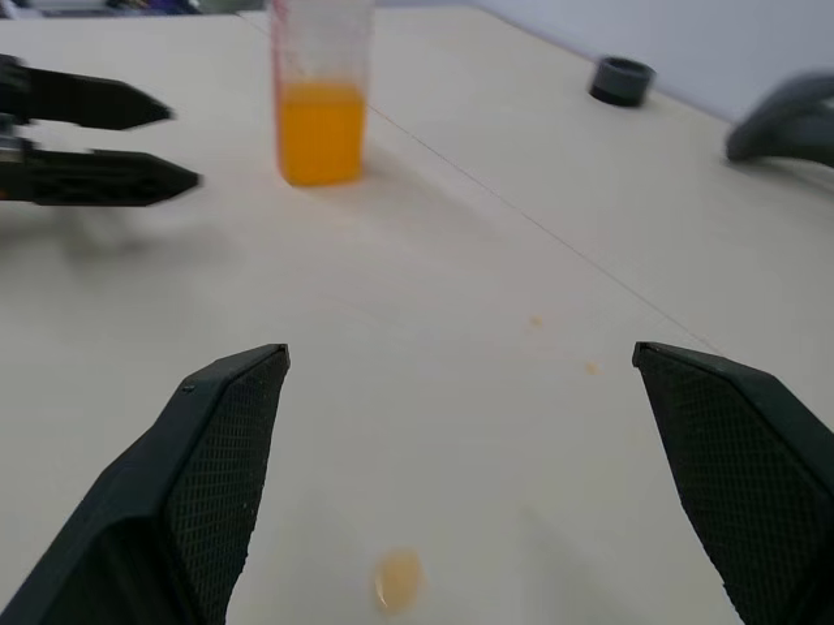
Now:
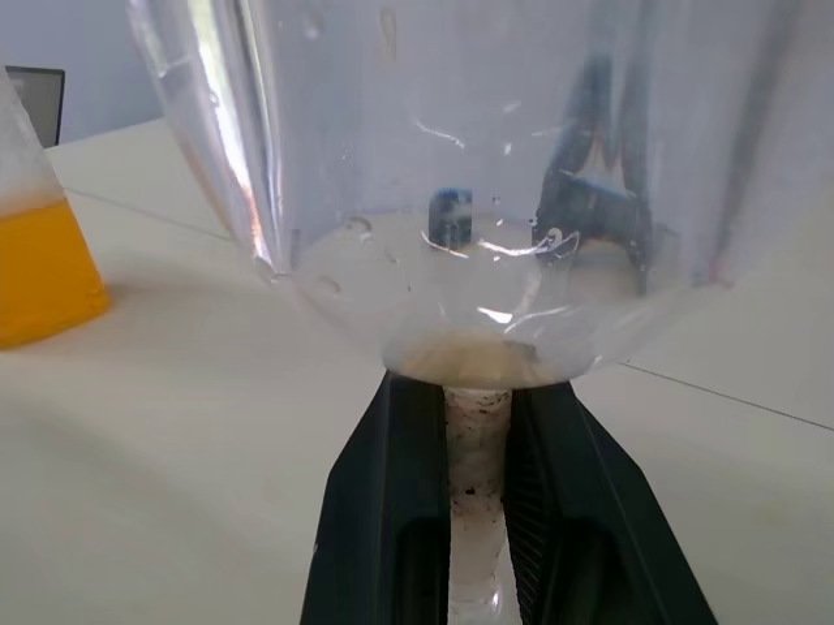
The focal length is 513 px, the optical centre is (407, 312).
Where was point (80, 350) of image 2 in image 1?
[300, 207]
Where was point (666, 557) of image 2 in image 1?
on the gripper
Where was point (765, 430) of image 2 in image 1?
hidden
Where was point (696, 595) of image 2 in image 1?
on the gripper
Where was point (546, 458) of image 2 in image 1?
on the gripper
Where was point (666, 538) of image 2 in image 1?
on the gripper
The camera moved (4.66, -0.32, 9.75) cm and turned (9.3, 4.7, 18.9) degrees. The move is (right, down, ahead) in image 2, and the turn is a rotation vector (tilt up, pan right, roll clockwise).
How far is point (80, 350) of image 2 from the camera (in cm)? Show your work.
Match in image 1: (300, 207)
Lens distortion: small
Corrected for the turn = (300, 207) rotated by (-9.3, -4.7, -18.9) degrees = (243, 336)
Disparity in x = 243 - 80 = 163 px
Pixels from centre = 243 - 407 = -164 px
Depth = (focal length · move right - pixels from centre · move ahead) / disparity = (513 · 4.66 - (-164) · 9.75) / 163 = (2390.58 - (-1599)) / 163 = 3989.58 / 163 = 24.5 cm
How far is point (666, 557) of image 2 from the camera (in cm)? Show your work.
Match in image 1: it moves with the camera, so can't triangulate
Estimated depth ≈ 5.8 cm
